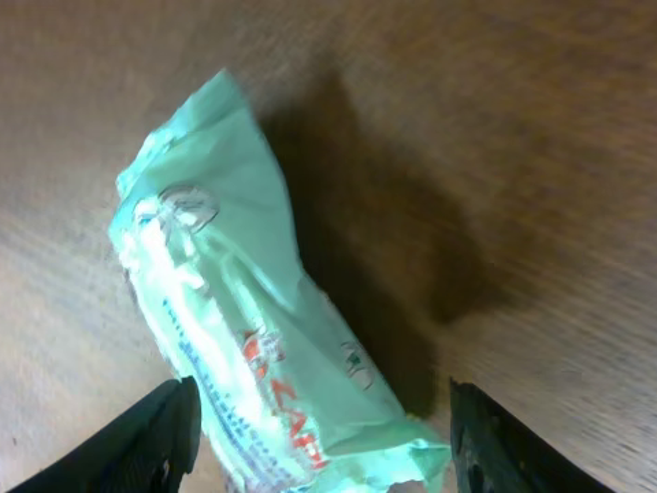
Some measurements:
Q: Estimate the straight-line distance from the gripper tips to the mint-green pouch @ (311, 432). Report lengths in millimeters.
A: About 9 mm
